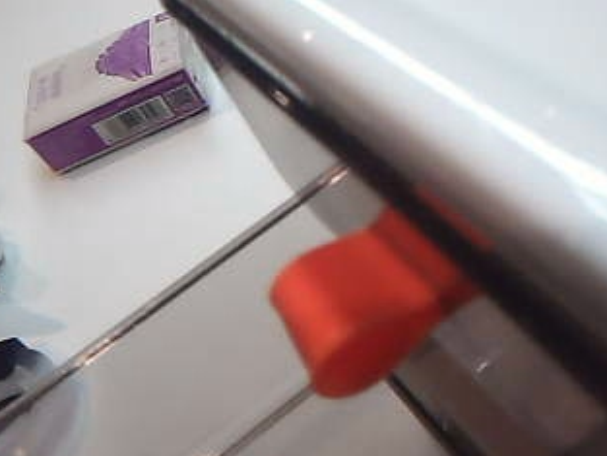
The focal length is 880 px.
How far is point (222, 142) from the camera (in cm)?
36.4
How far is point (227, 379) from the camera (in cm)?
27.5
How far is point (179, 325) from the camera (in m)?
0.299
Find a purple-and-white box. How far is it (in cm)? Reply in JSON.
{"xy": [117, 96], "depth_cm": 36.7}
